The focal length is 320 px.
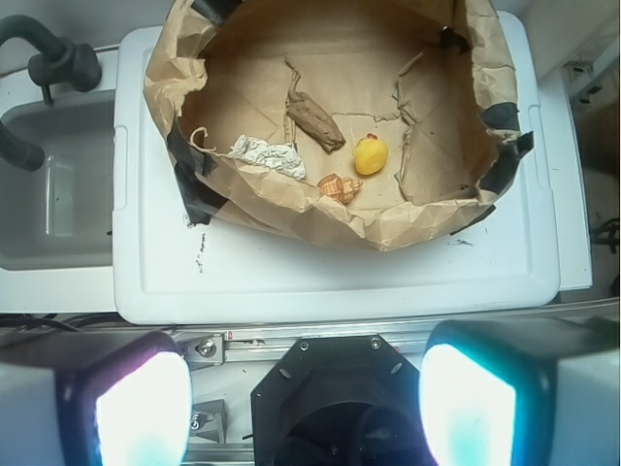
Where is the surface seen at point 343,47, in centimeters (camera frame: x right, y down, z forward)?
(4.7, -18.5, 30.3)

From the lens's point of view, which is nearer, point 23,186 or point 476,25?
point 476,25

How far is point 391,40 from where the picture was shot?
29.8 cm

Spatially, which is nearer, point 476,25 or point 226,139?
point 476,25

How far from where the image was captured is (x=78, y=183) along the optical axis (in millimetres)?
362

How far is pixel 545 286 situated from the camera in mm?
292

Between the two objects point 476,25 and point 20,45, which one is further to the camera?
point 20,45

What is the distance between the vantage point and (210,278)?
1.002 ft

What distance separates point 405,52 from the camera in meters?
0.298

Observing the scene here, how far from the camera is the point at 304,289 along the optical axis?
0.983 ft

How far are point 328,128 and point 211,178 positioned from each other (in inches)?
5.56

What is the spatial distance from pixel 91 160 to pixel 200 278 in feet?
0.669

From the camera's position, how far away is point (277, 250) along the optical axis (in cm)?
30.3

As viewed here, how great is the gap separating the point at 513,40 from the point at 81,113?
0.478 m

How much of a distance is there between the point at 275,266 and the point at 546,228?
0.267m

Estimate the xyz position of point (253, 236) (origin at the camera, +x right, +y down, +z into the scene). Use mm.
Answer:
(-39, -1, 306)

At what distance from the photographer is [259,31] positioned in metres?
0.298

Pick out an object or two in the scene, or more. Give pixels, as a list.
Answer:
- rail [292, 340]
